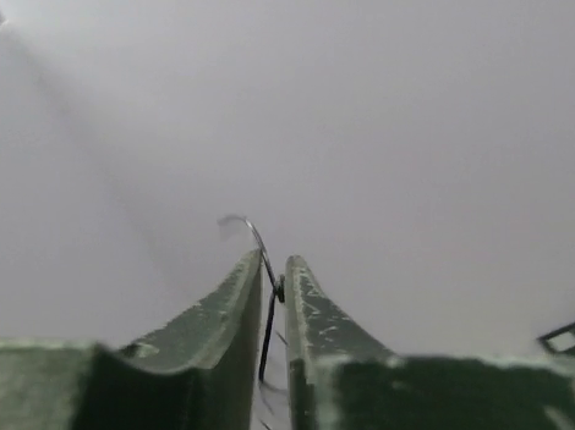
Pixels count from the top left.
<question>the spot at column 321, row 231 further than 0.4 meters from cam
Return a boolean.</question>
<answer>True</answer>
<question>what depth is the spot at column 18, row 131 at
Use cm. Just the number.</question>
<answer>65.0</answer>
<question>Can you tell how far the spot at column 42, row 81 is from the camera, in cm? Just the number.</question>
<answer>75.0</answer>
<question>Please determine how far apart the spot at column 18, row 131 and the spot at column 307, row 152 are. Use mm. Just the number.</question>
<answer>412</answer>
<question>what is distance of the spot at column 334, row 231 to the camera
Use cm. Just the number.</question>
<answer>79.1</answer>
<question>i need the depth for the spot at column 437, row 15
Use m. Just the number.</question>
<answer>0.687</answer>
